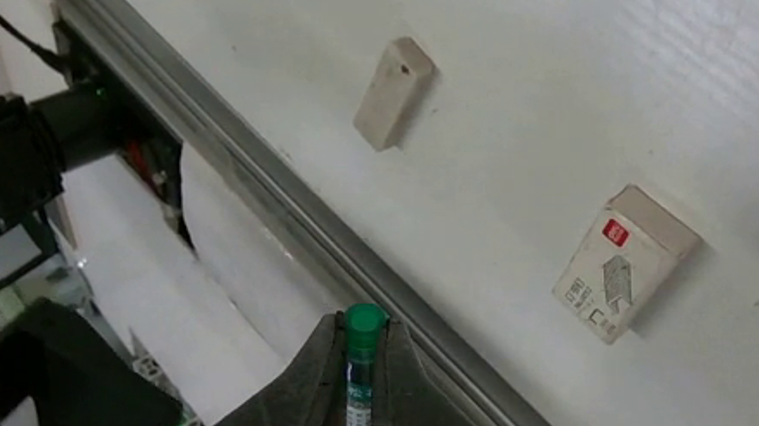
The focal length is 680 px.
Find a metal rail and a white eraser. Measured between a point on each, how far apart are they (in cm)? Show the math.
Metal rail: at (128, 45), depth ≈ 52.1 cm
White eraser: at (635, 244), depth ≈ 22.6 cm
Gap in the image plane ≈ 32.4 cm
Depth gap = 52.1 − 22.6 = 29.5 cm
Distance = √(gap in the image plane² + depth gap²) = √(32.4² + 29.5²) = 43.8 cm
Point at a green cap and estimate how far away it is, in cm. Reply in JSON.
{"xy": [366, 318], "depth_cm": 13.7}
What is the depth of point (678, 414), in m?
0.266
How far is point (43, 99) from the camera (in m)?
0.527
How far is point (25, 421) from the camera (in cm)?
31.9
